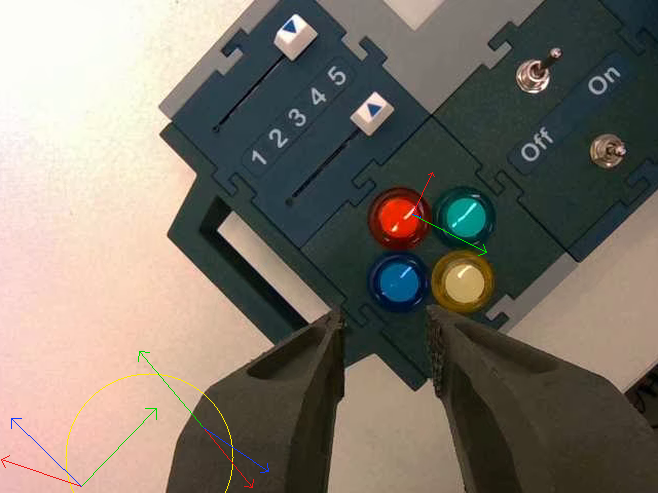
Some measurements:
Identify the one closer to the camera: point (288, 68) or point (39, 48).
point (288, 68)
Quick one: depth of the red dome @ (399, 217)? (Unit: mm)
224
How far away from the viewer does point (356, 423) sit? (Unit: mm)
330
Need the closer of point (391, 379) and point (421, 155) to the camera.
point (421, 155)
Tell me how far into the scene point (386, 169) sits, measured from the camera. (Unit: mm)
232
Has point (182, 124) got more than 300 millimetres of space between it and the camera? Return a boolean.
false
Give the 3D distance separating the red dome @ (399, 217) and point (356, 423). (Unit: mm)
182
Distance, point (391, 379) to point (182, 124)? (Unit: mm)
220
